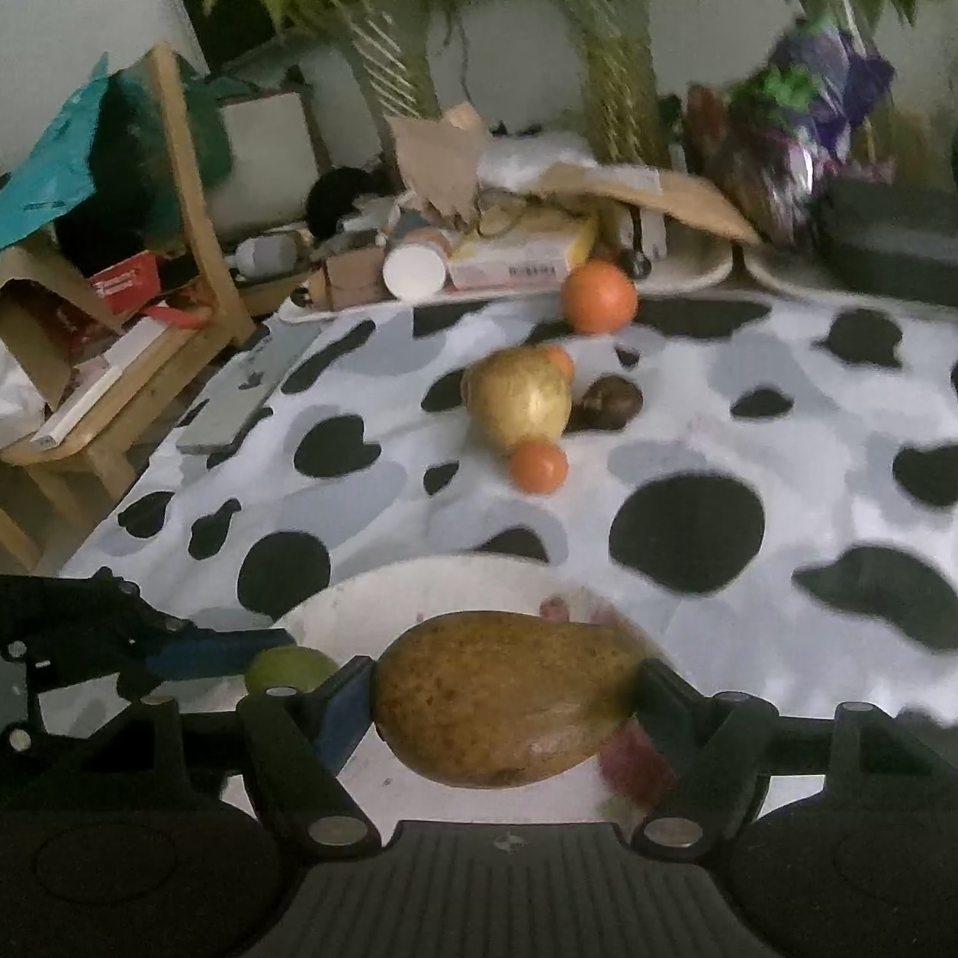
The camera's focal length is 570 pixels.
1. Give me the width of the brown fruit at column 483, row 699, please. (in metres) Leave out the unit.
0.058
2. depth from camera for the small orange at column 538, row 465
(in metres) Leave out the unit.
0.276
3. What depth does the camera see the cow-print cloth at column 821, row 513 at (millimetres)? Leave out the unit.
234
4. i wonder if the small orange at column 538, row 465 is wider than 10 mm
Yes
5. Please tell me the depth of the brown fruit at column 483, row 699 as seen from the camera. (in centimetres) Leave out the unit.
11.9
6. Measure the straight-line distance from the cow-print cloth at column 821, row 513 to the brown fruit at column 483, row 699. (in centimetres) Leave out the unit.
19.3
